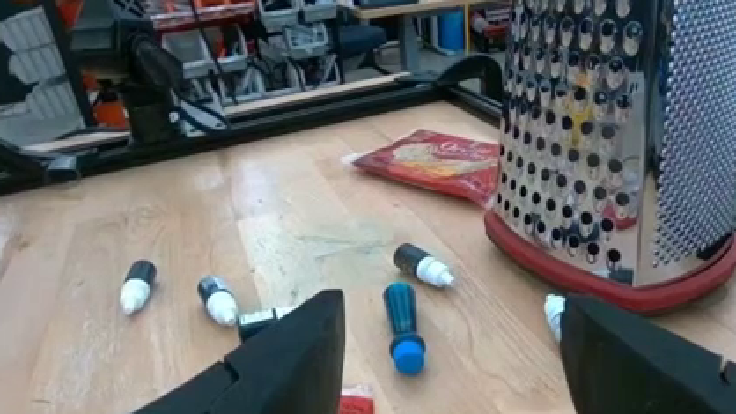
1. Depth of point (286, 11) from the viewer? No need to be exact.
About 85 inches
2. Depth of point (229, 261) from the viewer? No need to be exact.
About 17 inches
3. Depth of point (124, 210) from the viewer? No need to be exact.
About 22 inches
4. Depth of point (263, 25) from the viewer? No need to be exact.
About 88 inches
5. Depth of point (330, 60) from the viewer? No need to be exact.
About 91 inches
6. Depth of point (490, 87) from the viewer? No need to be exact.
About 30 inches
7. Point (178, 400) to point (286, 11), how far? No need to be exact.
About 88 inches
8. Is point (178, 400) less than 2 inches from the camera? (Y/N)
N
